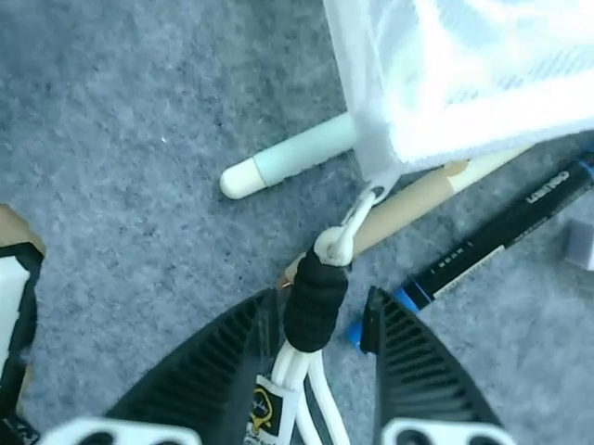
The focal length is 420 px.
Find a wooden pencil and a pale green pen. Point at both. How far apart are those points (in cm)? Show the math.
Wooden pencil: at (427, 198), depth ~ 13.8 cm
Pale green pen: at (292, 162), depth ~ 13.8 cm
Offset in the image plane ~ 4.6 cm
Depth offset = 13.8 - 13.8 = 0.0 cm
Distance = sqrt(offset in the image plane**2 + depth offset**2) = sqrt(4.6**2 + 0.0**2) = 4.6 cm
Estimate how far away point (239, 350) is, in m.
0.101
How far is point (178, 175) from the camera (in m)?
0.149
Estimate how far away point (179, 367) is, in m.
0.092
